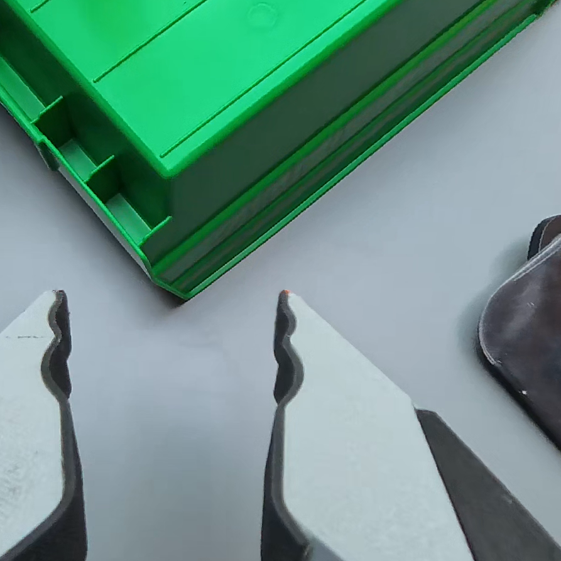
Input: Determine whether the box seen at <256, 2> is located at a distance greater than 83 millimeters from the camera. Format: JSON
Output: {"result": true}
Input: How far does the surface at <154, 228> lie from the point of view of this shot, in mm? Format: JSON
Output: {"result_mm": 192}
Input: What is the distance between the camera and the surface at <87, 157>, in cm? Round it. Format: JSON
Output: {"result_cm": 20}
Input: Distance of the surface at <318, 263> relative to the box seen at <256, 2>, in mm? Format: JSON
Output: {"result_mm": 124}
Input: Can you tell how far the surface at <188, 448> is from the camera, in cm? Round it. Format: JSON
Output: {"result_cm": 23}
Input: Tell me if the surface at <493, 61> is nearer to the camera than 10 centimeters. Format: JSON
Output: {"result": false}
